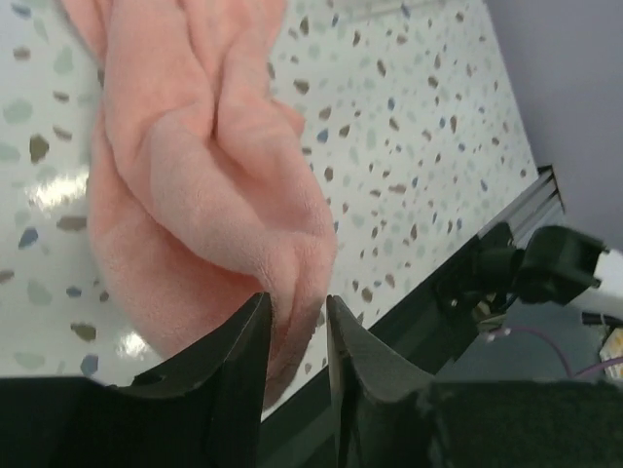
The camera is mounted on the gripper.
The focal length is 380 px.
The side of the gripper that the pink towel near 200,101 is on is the left.
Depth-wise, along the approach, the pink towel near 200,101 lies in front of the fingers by 7.9 inches.
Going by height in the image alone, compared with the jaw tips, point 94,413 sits lower.
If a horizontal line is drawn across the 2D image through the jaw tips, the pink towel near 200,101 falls above it.
